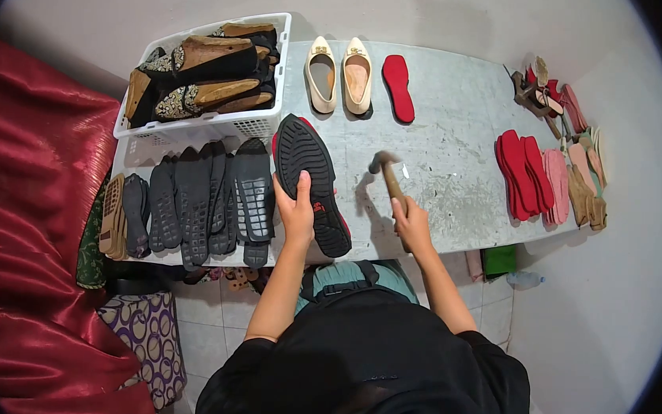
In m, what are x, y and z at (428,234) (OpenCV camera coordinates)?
(0.182, 0.051, 0.428)

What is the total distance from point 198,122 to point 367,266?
449 mm

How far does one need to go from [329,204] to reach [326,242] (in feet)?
0.232

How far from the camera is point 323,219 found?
15.54 inches

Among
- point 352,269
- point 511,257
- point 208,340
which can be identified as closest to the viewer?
point 352,269

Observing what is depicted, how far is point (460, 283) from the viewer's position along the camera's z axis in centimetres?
131.3

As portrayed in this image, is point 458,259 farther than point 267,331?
Yes

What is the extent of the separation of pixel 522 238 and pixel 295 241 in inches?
26.01

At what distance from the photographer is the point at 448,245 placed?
1.838 ft

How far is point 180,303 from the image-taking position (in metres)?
1.176

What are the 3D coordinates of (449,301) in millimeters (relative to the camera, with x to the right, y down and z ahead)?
(204, 160, 360)

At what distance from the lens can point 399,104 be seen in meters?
0.597

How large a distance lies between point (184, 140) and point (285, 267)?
0.490 meters

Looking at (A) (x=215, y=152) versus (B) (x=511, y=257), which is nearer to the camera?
(A) (x=215, y=152)

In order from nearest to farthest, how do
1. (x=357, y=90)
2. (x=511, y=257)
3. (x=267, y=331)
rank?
(x=267, y=331) → (x=357, y=90) → (x=511, y=257)

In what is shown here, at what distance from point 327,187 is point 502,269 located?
1512 mm

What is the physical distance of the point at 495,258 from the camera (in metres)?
1.261

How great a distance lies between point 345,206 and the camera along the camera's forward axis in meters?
0.569

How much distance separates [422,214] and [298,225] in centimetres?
23.3

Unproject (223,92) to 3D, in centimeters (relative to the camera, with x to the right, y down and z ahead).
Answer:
(-19.9, -21.5, 38.7)

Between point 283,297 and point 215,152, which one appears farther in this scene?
point 215,152

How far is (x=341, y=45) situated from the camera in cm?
66.8

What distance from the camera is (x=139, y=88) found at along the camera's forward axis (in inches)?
15.01
